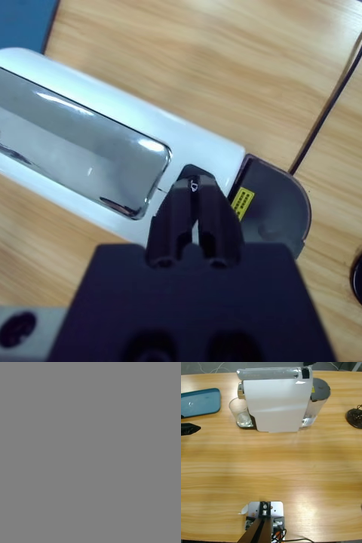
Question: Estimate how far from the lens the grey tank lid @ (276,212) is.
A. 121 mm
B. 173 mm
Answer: B.

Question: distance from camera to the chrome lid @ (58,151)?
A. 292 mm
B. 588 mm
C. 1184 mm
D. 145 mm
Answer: D.

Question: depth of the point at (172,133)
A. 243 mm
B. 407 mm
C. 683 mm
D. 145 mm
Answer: D.

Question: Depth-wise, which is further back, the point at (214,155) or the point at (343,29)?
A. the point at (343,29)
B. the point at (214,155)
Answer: A.

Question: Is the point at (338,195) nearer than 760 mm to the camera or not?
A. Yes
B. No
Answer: A.

